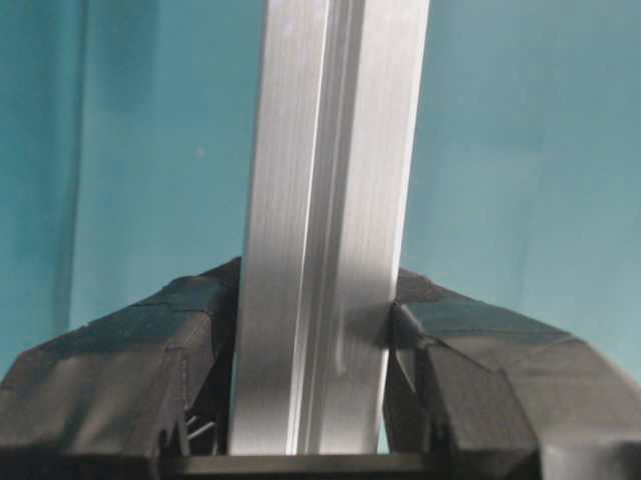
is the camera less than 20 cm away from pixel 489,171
no

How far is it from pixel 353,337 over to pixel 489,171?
Roughly 37.4 cm in a straight line.

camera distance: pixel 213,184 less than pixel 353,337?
no

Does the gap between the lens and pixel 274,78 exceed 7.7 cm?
yes

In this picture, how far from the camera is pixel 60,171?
I'd say 45.6 cm.

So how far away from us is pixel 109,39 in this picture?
Around 44.7 cm.

